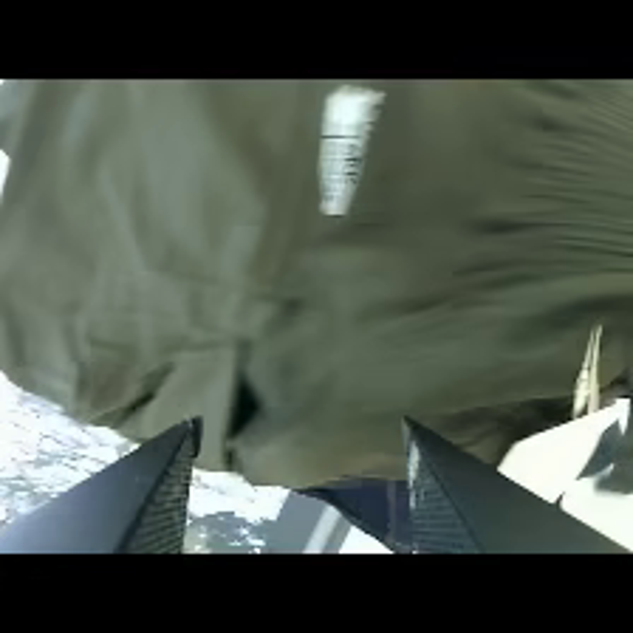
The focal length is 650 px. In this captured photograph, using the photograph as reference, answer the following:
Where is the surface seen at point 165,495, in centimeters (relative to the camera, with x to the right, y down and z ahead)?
(-2.3, 3.1, 13.7)

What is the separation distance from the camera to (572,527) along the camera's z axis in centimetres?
10.8

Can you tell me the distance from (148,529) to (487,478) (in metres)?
0.07

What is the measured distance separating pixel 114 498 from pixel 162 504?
0.02 meters

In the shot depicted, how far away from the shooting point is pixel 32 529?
10.6 cm

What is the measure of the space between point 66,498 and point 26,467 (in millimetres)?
613

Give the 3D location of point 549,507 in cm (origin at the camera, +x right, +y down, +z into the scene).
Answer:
(4.9, 2.8, 11.5)

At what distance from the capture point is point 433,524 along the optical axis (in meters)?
0.14

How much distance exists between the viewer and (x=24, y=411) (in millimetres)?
670

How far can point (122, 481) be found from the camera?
12.5cm

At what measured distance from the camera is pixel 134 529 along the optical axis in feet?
0.39

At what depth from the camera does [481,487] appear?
0.405ft

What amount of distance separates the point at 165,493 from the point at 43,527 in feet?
0.11

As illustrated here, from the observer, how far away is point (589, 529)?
0.11 metres

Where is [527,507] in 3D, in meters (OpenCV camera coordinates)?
(0.044, 0.028, 0.115)

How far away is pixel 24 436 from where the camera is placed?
2.216 feet

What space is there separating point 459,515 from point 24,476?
2.103 feet
